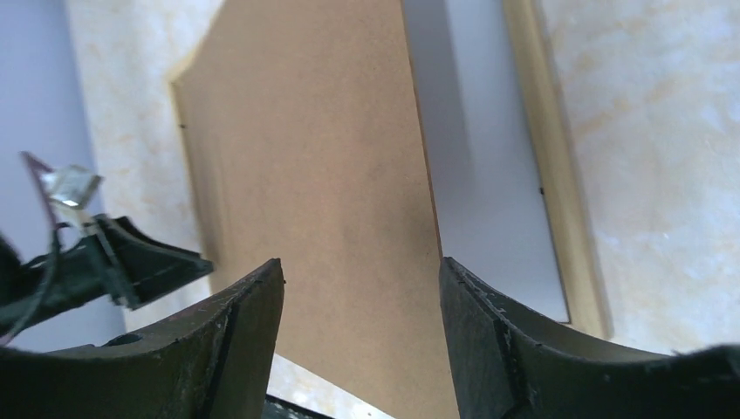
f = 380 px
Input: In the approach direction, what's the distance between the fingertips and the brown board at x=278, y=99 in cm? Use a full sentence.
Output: The approach depth from the fingertips to the brown board at x=278, y=99 is about 14.3 cm.
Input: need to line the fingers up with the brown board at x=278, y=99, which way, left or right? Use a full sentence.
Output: In the photo, the brown board at x=278, y=99 is found to the left of the gripper.
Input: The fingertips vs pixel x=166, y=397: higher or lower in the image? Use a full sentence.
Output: The fingertips are higher in the image.
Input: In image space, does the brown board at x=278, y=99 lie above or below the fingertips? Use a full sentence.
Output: The brown board at x=278, y=99 appears above the fingertips in the photo.
